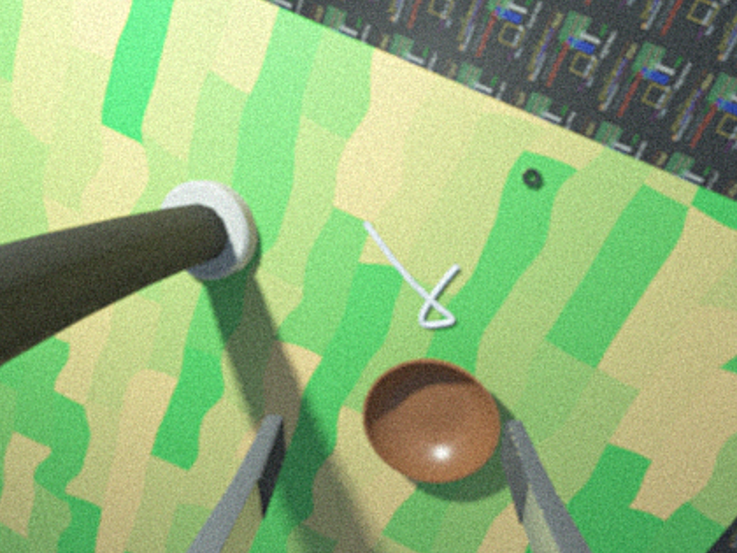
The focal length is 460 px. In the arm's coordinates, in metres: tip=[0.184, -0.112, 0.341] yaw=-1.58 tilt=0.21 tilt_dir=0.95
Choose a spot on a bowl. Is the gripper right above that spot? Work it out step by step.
Bowl: at (430, 420)
Spot straight below the gripper: (450, 264)
Offset right in the picture ≈ -0.011 m
Offset up in the picture ≈ -0.154 m
Picture right, in the arm's axes = (cos(yaw), sin(yaw)) = (cos(-1.58), sin(-1.58)) = (-0.009, -1.000)
Picture up, in the arm's axes = (-sin(yaw), cos(yaw)) = (1.000, -0.009)
Move = offset right × picture right + offset up × picture up = -0.011 × (-0.009, -1.000) + (-0.154) × (1.000, -0.009) = (-0.154, 0.012) m
New position = tip + move = (0.184, -0.112) + (-0.154, 0.012) = (0.030, -0.100) m
Distance to move = √((-0.154)² + 0.012²) = 0.154 m
Lined up (within 0.02 m)? 0.154 ≥ 0.02, so no
